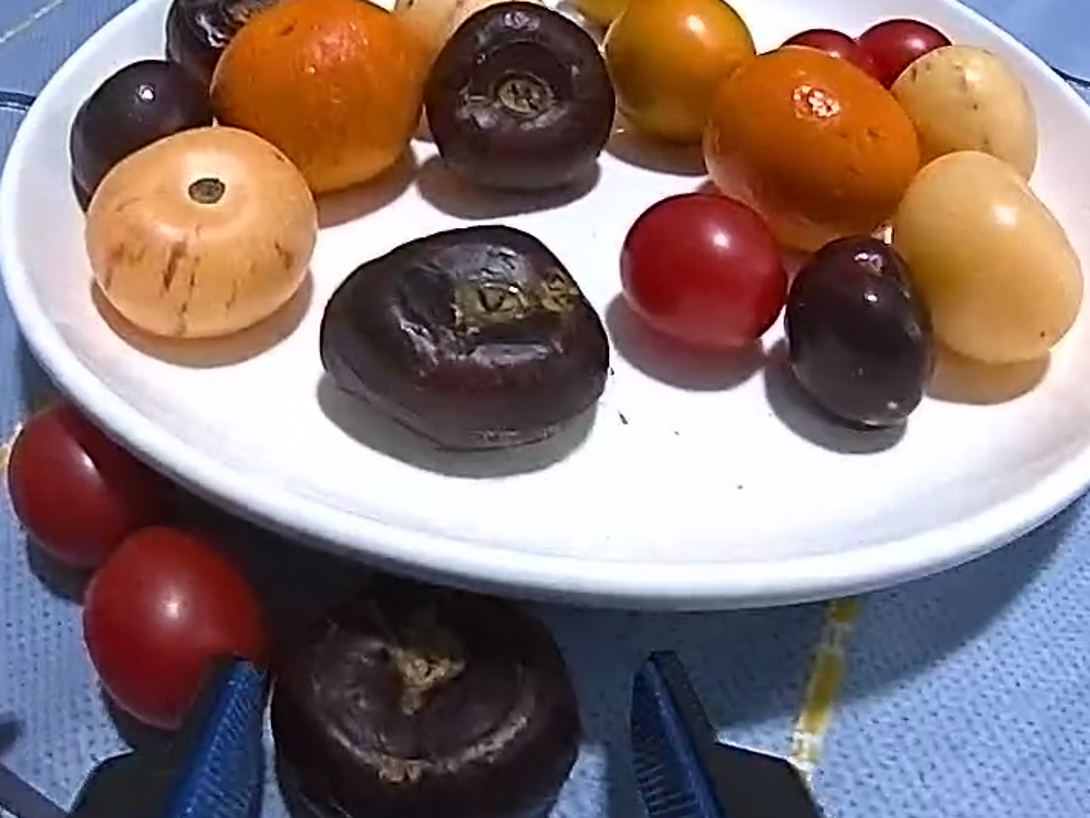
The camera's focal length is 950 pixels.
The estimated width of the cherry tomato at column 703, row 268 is 3.0 centimeters.
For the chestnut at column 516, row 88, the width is 4.0 centimeters.
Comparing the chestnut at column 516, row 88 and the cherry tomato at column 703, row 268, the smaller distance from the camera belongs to the cherry tomato.
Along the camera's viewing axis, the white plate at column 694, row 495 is 15.2 centimeters out.
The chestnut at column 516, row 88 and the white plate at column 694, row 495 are 9.5 centimeters apart.
